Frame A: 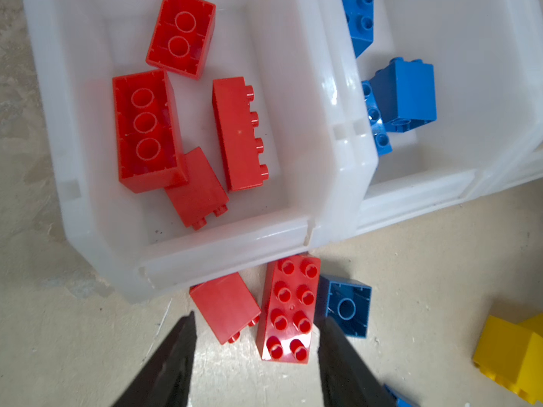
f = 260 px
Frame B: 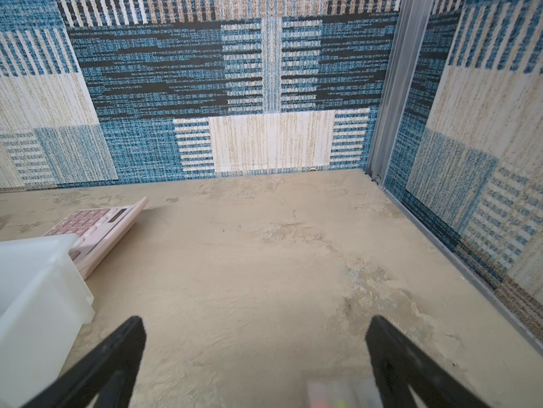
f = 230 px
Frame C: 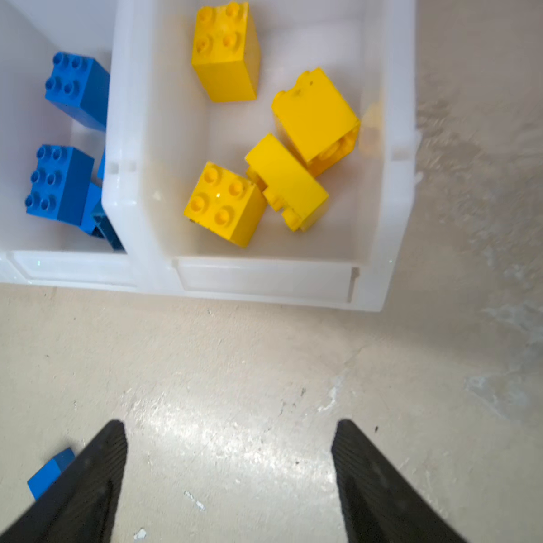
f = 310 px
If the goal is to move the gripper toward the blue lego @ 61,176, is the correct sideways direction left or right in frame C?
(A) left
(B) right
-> A
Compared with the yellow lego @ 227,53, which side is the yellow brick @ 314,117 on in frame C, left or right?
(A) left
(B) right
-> B
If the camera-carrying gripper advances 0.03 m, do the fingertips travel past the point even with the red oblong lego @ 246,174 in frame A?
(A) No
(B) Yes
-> A
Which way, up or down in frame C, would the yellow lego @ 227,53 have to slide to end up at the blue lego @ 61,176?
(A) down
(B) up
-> A
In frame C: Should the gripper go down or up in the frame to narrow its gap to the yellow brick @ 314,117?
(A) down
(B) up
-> B
